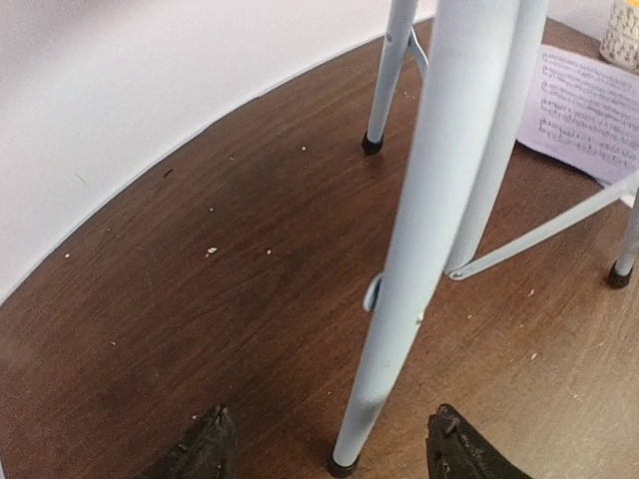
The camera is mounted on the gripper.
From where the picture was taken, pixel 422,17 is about 48.4 cm away.
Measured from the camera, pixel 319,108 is 36.8 cm away.
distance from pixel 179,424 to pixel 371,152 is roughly 28.9 cm
